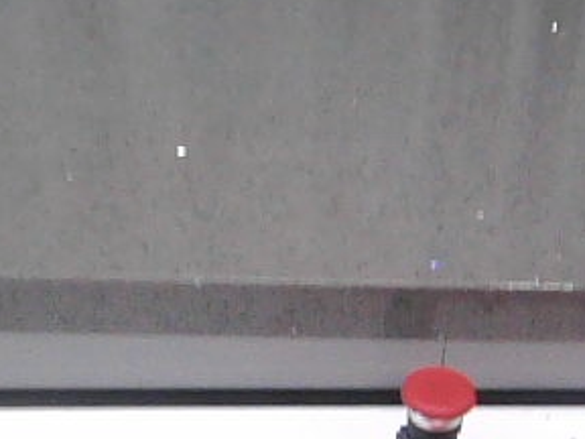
Question: Tell me how far into the scene the red button sits, measured from the camera. Tell me briefly.
Answer: The red button sits 50.4 centimeters from the camera.

Question: Give me the width of the red button, please. Tell me briefly.
Answer: For the red button, the width is 3.6 centimeters.

